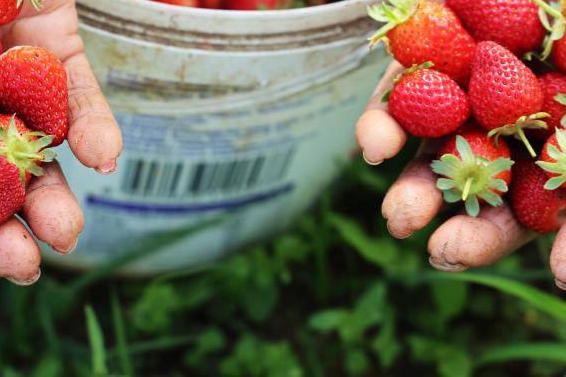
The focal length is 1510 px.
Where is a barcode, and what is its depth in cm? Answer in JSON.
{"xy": [203, 175], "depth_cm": 65.5}
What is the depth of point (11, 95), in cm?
50.7
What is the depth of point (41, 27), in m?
0.54
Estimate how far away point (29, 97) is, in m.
0.51
